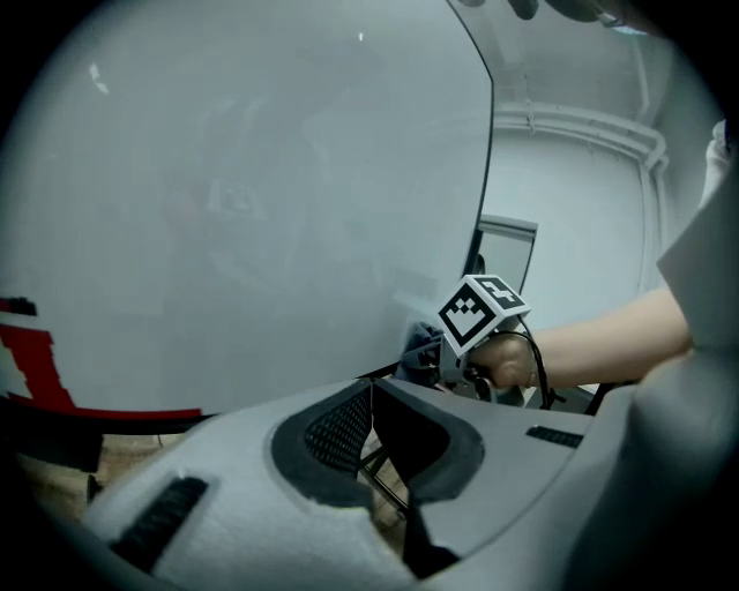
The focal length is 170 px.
Pick the nearer of the point at (351, 152) and the point at (378, 231).
(A) the point at (378, 231)
(B) the point at (351, 152)
=> (B)
Depth of the point at (508, 167) minus depth of the point at (385, 224)?
(A) 0.52 m
(B) 1.09 m
=> (B)
I'm trying to tell which is farther from the camera, the point at (230, 216) or the point at (373, 189).
(A) the point at (373, 189)
(B) the point at (230, 216)
=> (A)
depth from camera for the point at (251, 256)
(A) 0.11 m
(B) 0.06 m
(C) 0.20 m
=> (A)
Measure how far the point at (385, 224) and the point at (373, 189) are from each other.
(A) 0.04 m
(B) 0.07 m
=> (A)
Not the pixel distance, the real one: how far is the point at (378, 231) from the point at (351, 152)?
(A) 0.04 m
(B) 0.02 m
(C) 0.08 m
=> (C)
The point at (251, 256) is how far from the point at (508, 167)?
(A) 1.65 m
(B) 2.32 m
=> (B)
